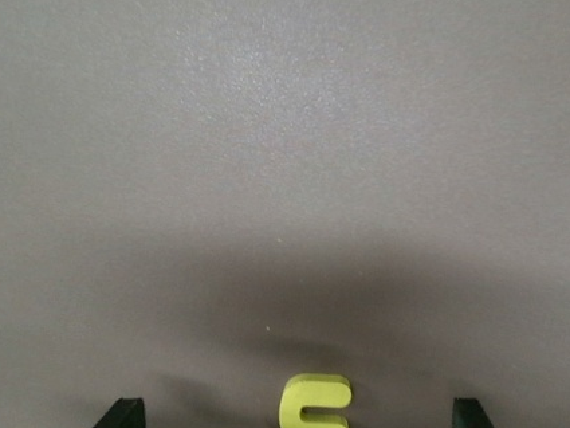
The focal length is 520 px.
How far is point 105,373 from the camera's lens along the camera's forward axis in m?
0.187

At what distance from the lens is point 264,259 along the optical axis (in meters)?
0.180

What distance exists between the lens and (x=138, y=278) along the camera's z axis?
18.4 centimetres

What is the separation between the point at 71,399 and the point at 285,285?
8.5cm

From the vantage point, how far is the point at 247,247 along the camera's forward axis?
18.1 cm

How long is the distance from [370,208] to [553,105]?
7.2 cm

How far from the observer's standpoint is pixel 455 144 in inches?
6.79

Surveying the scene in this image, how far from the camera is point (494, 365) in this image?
0.580 feet

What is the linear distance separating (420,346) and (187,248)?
88 mm

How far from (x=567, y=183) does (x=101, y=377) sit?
6.92 inches

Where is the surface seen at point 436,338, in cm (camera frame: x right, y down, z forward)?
(5.3, 4.4, 17.8)

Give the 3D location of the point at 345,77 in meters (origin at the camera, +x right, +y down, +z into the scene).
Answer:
(0.021, -0.046, 0.174)

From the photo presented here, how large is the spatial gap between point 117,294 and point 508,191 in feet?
0.458

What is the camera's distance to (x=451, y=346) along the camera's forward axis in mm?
177

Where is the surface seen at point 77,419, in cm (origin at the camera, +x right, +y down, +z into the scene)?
(-7.2, 7.2, 18.9)

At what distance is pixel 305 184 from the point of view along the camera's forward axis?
0.583ft

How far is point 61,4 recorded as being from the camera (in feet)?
0.592

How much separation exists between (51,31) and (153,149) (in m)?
0.052
